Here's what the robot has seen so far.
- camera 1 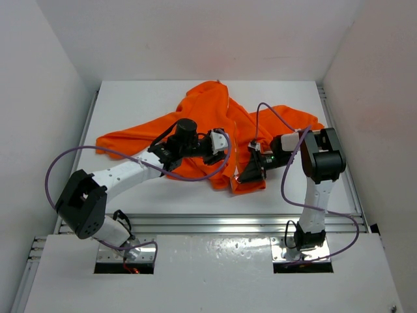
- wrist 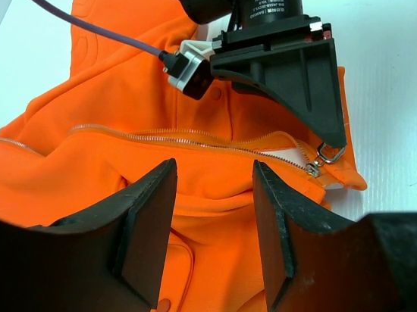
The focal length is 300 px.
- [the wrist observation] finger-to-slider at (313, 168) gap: 112 millimetres.
